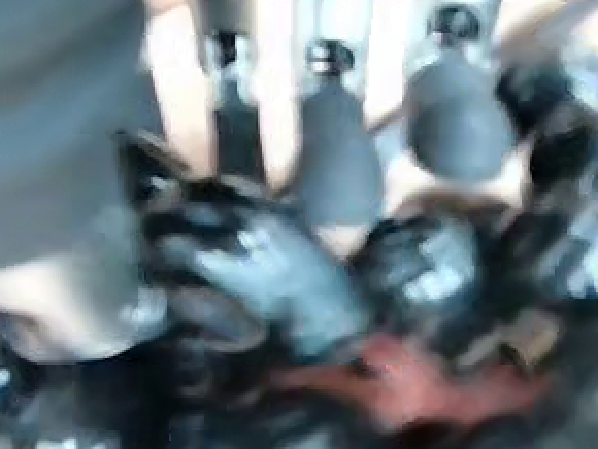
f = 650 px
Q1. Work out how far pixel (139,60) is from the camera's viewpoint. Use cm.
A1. Estimated at 6.7 centimeters.

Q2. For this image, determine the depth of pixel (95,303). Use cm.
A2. 7.8 centimeters.

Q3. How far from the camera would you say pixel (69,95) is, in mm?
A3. I'd say 60 millimeters.

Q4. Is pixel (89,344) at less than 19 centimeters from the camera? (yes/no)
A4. Yes.

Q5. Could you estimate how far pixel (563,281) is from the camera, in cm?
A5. The depth is 8.9 centimeters.

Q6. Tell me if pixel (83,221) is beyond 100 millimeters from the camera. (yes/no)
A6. No.

